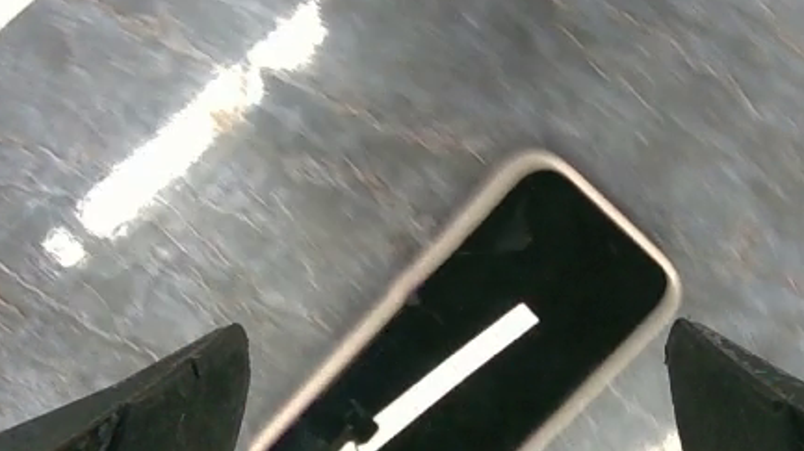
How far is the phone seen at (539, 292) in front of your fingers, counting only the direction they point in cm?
6.1 centimeters
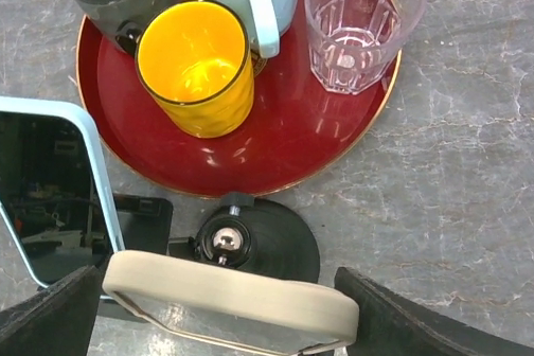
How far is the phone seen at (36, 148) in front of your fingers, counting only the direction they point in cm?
9.2 centimeters
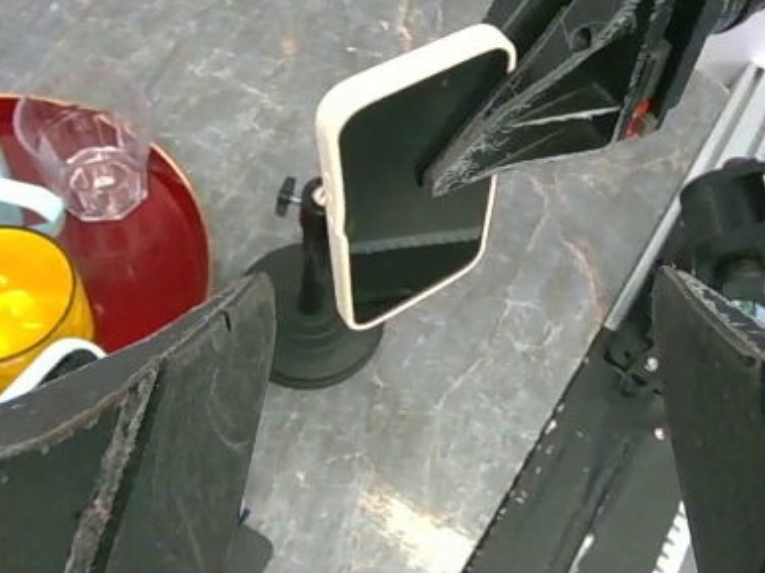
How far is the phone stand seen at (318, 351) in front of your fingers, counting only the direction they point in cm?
18.4 centimeters
